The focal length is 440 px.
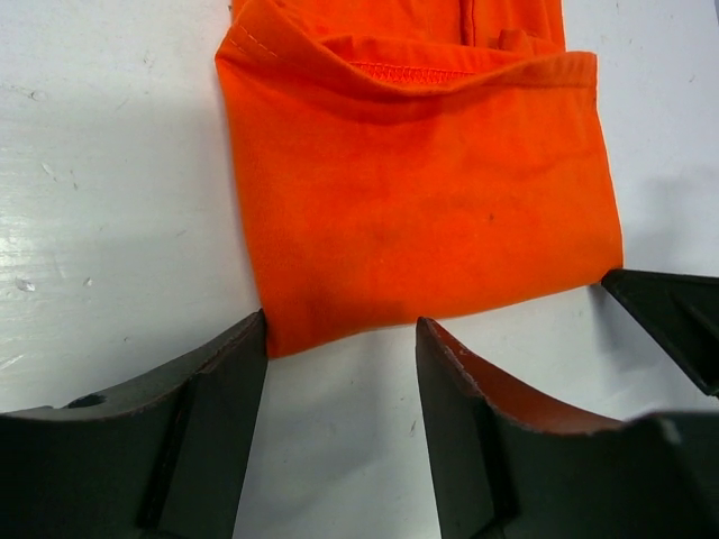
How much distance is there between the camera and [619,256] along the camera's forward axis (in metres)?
0.278

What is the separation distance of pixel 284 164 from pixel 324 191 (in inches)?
0.70

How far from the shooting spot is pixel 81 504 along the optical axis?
0.057m

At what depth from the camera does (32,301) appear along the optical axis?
0.119 metres

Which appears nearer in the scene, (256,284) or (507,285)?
(256,284)

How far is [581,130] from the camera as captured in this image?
267 millimetres

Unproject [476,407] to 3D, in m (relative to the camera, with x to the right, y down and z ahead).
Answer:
(0.021, 0.023, 0.076)

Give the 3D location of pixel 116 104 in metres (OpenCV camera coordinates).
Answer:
(-0.076, -0.053, 0.136)

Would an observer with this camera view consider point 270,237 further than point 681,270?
No

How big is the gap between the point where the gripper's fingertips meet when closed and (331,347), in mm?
25

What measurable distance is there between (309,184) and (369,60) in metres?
0.057

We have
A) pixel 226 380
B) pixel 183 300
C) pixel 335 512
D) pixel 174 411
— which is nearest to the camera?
pixel 174 411

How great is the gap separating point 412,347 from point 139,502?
139mm

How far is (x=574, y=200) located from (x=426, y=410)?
0.187 metres

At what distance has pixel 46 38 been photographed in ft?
0.420

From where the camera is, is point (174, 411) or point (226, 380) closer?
point (174, 411)

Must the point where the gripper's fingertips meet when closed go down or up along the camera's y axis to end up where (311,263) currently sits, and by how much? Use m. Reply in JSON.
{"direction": "up", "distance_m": 0.021}

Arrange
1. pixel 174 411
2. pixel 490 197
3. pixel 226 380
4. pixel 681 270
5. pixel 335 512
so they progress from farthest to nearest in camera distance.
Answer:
pixel 681 270 → pixel 490 197 → pixel 335 512 → pixel 226 380 → pixel 174 411

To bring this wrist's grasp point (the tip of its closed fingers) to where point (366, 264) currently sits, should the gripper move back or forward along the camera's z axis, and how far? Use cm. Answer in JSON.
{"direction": "forward", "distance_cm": 2.3}

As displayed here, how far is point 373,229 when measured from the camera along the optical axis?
17.6cm

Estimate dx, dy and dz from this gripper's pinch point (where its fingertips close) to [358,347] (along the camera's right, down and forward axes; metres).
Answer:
(0.006, 0.013, 0.028)

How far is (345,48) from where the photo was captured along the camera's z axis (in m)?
0.166

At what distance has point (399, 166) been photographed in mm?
188

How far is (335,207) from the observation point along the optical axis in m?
0.168

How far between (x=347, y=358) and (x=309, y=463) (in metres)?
0.041

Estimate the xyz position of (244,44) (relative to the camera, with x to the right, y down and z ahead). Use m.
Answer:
(-0.038, -0.077, 0.148)

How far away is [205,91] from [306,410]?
0.120 meters
